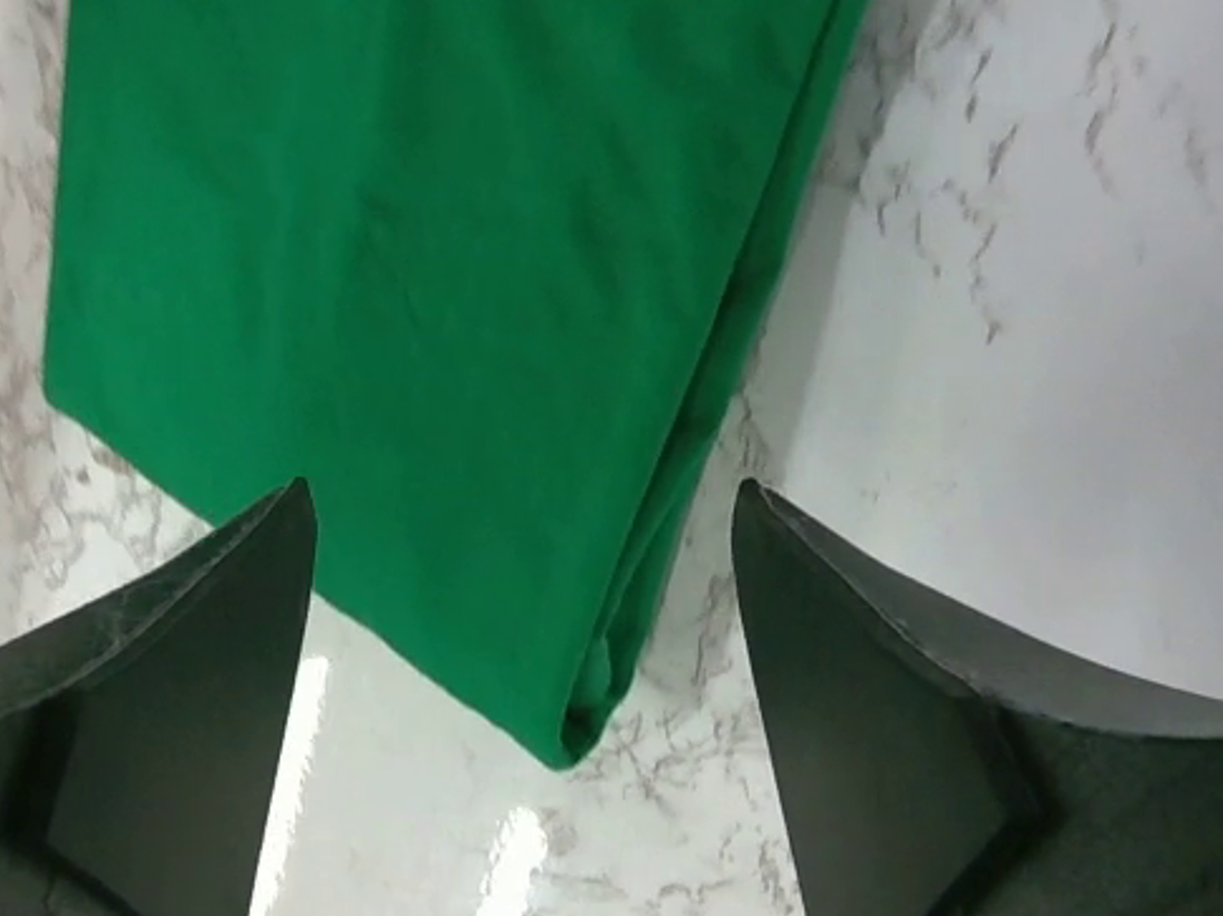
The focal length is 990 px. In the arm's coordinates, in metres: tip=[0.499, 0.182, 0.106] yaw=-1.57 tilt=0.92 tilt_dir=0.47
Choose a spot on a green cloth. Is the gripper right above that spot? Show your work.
Green cloth: pixel (455, 61)
Where the gripper would land: (659, 466)
Error right in the picture ≈ -0.051 m
Error up in the picture ≈ 0.086 m
Picture right, in the arm's axes = (cos(yaw), sin(yaw)) = (cos(-1.57), sin(-1.57)) = (0.001, -1.000)
Picture up, in the arm's axes = (-sin(yaw), cos(yaw)) = (1.000, 0.001)
Move = error right · picture right + error up · picture up = -0.051 · (0.001, -1.000) + 0.086 · (1.000, 0.001) = (0.086, 0.051) m
New position = tip + move = (0.499, 0.182) + (0.086, 0.051) = (0.585, 0.233) m
Length of the move = √(0.086² + 0.051²) = 0.100 m
Lined up (within 0.02 m)? 0.100 ≥ 0.02, so no
